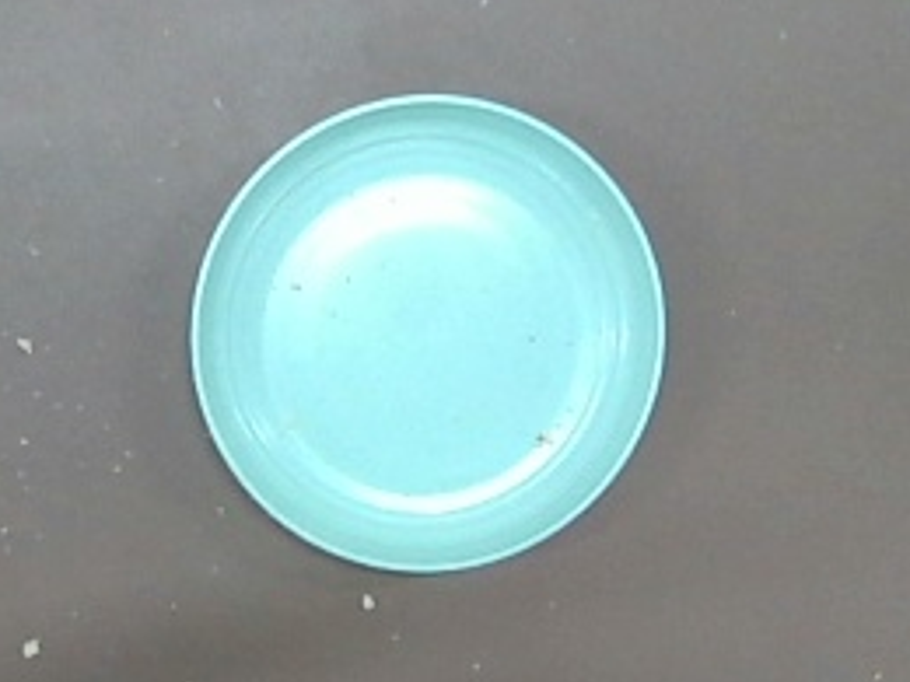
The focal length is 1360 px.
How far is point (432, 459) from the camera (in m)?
0.597
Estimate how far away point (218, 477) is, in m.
0.601
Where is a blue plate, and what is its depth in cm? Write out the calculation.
Pixel: (428, 309)
Opposite edges: (259, 501), (596, 164)
Span in pixels = sqrt((596 - 259)**2 + (501 - 164)**2) = 477 px
True span ~ 19.9 cm
Distance = focal length * true span / span in pixels = 1360 * 19.9 / 477 = 56.7 cm
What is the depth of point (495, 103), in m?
0.556
